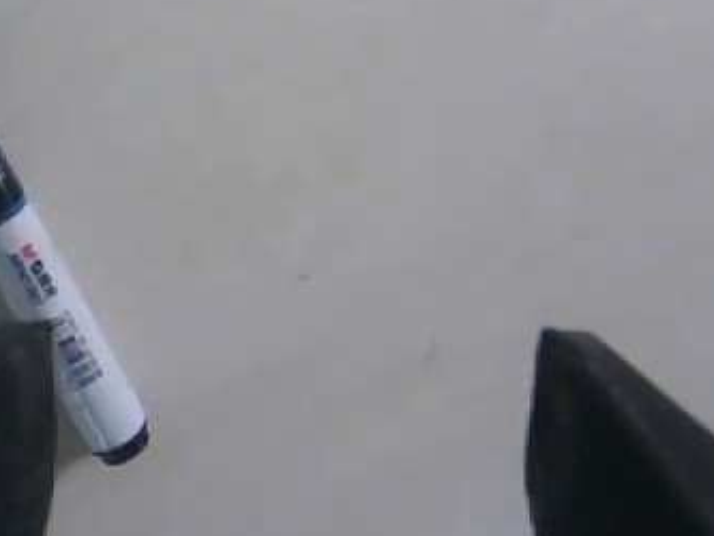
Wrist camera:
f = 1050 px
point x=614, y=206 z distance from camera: 0.341 m.
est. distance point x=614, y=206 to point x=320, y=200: 0.106 m.
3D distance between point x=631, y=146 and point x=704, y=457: 0.258 m.
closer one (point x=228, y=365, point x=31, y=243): Point x=31, y=243.
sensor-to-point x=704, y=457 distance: 0.094 m.
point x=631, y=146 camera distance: 0.339 m.
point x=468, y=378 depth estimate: 0.327 m.
